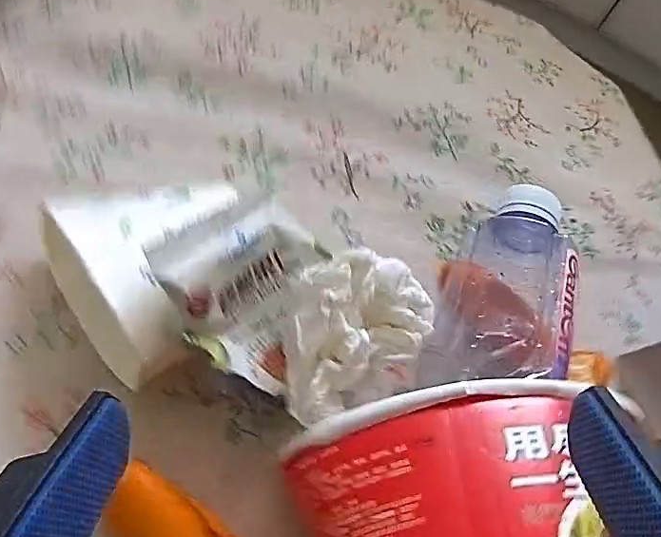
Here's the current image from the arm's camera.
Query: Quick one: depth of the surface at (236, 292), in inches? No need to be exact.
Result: It's about 9 inches away.
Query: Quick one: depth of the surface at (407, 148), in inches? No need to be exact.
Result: It's about 14 inches away.
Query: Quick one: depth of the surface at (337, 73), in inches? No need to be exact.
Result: It's about 14 inches away.
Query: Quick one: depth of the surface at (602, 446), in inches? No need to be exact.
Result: It's about 4 inches away.
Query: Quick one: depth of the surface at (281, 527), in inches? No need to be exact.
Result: It's about 9 inches away.
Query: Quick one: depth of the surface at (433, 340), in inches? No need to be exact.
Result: It's about 9 inches away.
